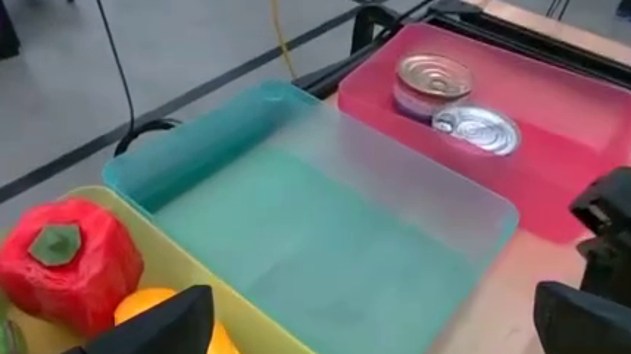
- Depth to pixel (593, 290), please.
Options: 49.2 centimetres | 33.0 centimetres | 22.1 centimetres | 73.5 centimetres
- 22.1 centimetres
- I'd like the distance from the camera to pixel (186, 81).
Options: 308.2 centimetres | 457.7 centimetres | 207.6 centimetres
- 207.6 centimetres
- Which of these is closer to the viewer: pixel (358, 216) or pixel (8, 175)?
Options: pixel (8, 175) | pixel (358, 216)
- pixel (358, 216)
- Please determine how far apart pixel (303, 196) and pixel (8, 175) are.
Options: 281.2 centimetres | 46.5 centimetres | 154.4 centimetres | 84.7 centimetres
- 154.4 centimetres
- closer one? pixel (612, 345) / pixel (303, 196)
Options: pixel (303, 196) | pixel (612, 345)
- pixel (612, 345)
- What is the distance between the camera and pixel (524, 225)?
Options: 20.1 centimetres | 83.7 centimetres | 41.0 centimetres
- 41.0 centimetres
